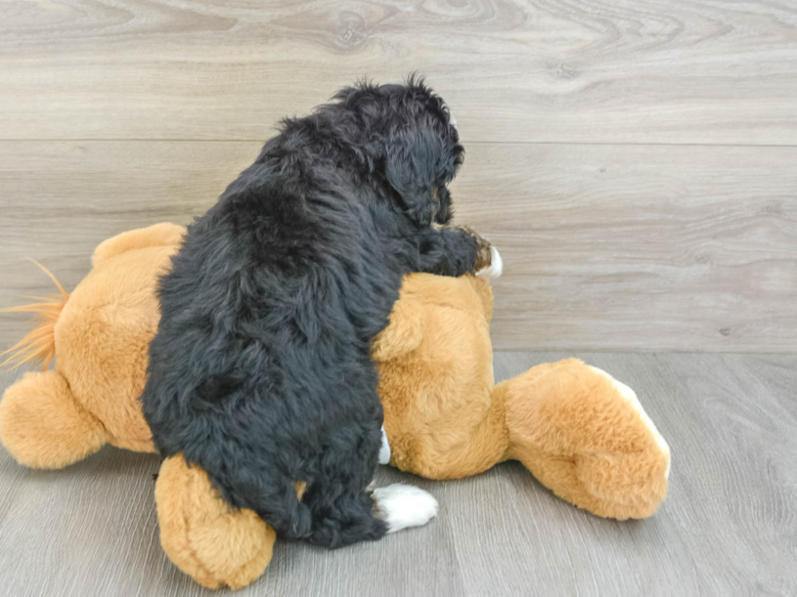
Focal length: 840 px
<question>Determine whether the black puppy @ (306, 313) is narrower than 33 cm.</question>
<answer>Yep</answer>
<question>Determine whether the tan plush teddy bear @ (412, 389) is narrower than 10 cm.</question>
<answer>Nope</answer>
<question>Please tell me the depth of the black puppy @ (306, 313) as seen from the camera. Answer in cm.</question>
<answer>Roughly 56.0 cm from the viewpoint.</answer>
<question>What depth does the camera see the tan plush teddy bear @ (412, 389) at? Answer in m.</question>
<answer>I'd say 0.630 m.</answer>
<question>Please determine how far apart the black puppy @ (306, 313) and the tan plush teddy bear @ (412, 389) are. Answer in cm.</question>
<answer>I'd say 12.1 cm.</answer>
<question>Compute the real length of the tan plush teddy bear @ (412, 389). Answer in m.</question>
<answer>close to 0.498 m</answer>
